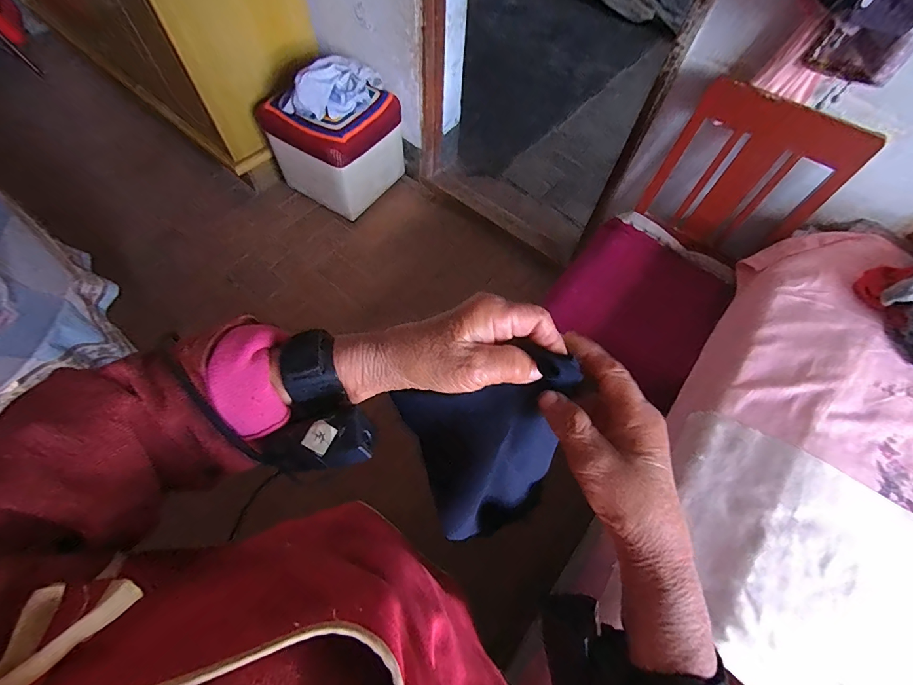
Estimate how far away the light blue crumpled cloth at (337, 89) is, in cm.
136.0
